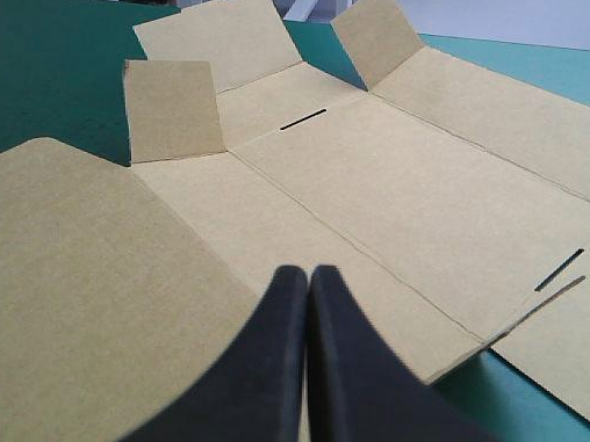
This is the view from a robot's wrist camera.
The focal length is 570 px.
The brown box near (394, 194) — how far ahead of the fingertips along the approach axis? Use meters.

0.331

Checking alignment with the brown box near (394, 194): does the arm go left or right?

right

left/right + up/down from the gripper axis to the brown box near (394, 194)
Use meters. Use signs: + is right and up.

(0.075, -0.126)

